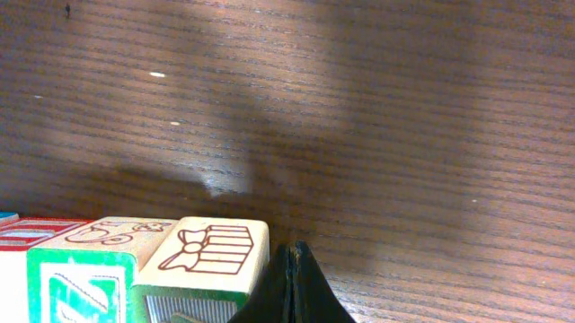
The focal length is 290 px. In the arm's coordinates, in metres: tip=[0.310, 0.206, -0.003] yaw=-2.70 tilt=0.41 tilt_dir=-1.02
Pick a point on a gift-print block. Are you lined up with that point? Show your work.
Gift-print block: at (194, 283)
Where the gripper would land: (285, 258)
Gap right in the image ≈ -0.020 m
Gap up in the image ≈ 0.007 m, after correcting for the viewing angle (in raw pixels, the point is below the landing spot)
Image right, in the arm's axes = (cos(yaw), sin(yaw)) = (cos(-2.70), sin(-2.70)) = (-0.904, -0.427)
Image up, in the arm's axes = (-sin(yaw), cos(yaw)) = (0.427, -0.904)
Move = gap right * image right + gap up * image up = -0.020 * (-0.904, -0.427) + 0.007 * (0.427, -0.904) = (0.021, 0.002) m
New position = tip + move = (0.310, 0.206) + (0.021, 0.002) = (0.331, 0.208) m
Length of the move = sqrt(0.021^2 + 0.002^2) = 0.021 m
Lined up (within 0.02 m)? 0.021 >= 0.02, so no
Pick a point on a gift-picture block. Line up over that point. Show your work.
Gift-picture block: at (24, 232)
Where the gripper would land: (285, 258)
Gap right in the image ≈ -0.076 m
Gap up in the image ≈ 0.014 m
Image right, in the arm's axes = (cos(yaw), sin(yaw)) = (cos(-2.70), sin(-2.70)) = (-0.904, -0.427)
Image up, in the arm's axes = (-sin(yaw), cos(yaw)) = (0.427, -0.904)
Move = gap right * image right + gap up * image up = -0.076 * (-0.904, -0.427) + 0.014 * (0.427, -0.904) = (0.075, 0.020) m
New position = tip + move = (0.310, 0.206) + (0.075, 0.020) = (0.385, 0.226) m
Length of the move = sqrt(0.075^2 + 0.020^2) = 0.078 m
Lined up before moving (within 0.02 m)? 0.078 >= 0.02, so no
